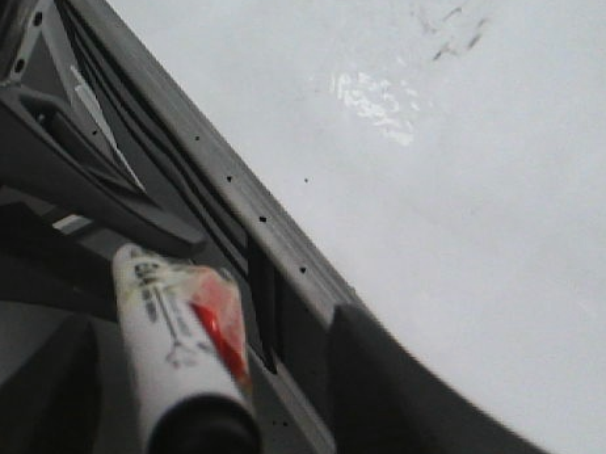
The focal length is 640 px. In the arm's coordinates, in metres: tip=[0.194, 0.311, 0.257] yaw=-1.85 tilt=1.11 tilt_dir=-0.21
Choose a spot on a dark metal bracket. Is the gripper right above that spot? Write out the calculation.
Dark metal bracket: at (26, 144)
Spot straight below the gripper: (218, 356)
Gap right in the image ≈ -0.048 m
Gap up in the image ≈ 0.064 m
Image right, in the arm's axes = (cos(yaw), sin(yaw)) = (cos(-1.85), sin(-1.85)) = (-0.276, -0.961)
Image up, in the arm's axes = (-sin(yaw), cos(yaw)) = (0.961, -0.276)
Move = gap right × image right + gap up × image up = -0.048 × (-0.276, -0.961) + 0.064 × (0.961, -0.276) = (0.075, 0.028) m
Goal = tip + move = (0.194, 0.311) + (0.075, 0.028) = (0.269, 0.339) m
Distance to move = √(0.075² + 0.028²) = 0.080 m
Lined up (within 0.02 m)? 0.080 ≥ 0.02, so no
